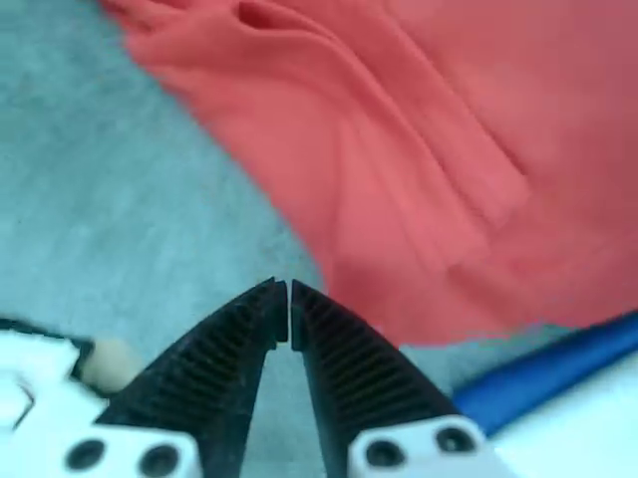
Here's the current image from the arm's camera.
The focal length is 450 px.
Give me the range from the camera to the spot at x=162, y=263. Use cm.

Its depth is about 20.0 cm.

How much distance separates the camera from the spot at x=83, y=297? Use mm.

About 218 mm from the camera.

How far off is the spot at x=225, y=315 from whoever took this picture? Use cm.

I'd estimate 11.4 cm.

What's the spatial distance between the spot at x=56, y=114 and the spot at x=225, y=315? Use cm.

My estimate is 11.3 cm.

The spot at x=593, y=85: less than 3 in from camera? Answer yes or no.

No

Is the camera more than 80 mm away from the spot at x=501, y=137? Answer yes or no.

Yes

